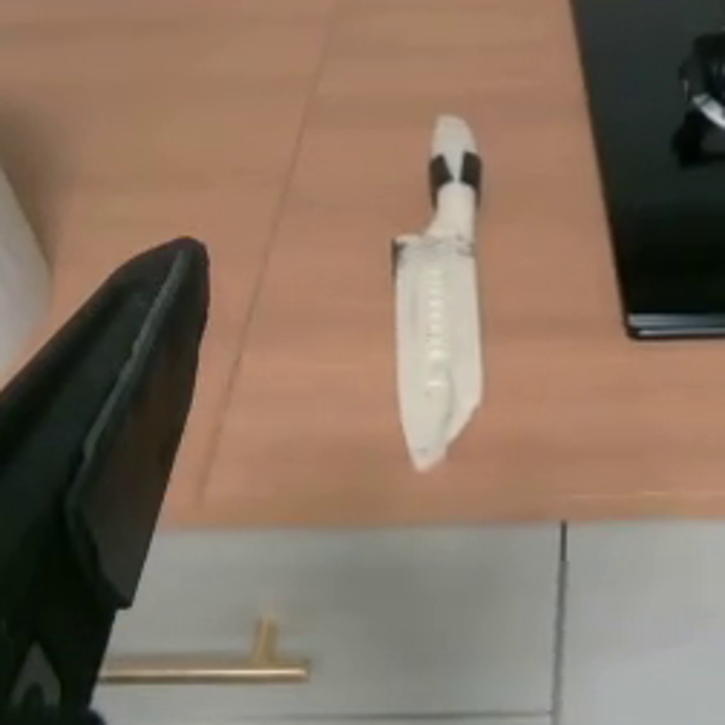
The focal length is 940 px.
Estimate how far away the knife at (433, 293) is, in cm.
45.9
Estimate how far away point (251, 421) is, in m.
0.42
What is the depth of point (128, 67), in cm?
67.8
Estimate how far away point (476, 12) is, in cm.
73.1
